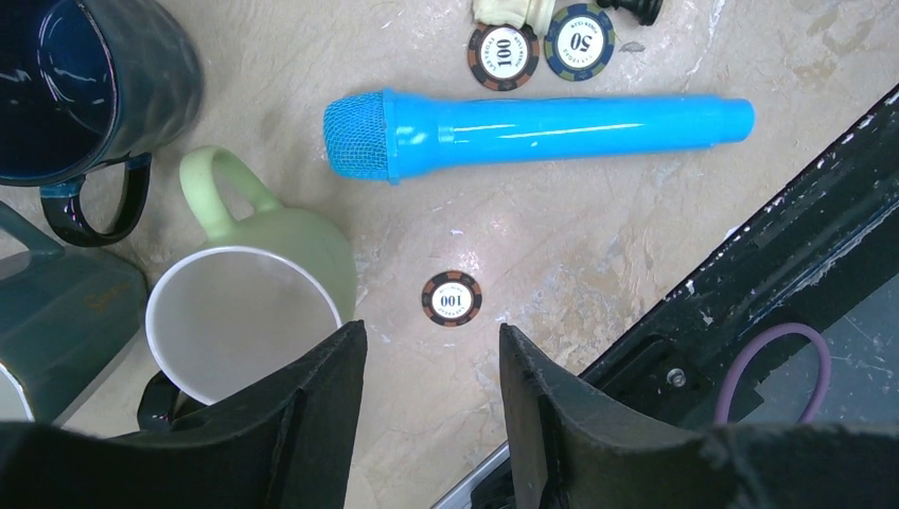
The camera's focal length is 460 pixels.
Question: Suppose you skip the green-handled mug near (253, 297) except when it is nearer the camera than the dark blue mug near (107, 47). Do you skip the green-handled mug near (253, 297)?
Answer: Yes

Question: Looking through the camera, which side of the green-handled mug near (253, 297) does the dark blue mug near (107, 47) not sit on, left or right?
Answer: Right

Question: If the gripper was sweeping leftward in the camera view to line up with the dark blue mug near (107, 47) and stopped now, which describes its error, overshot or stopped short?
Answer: Stopped short

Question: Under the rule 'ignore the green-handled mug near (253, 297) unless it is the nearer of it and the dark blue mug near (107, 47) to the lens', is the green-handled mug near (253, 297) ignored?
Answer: Yes

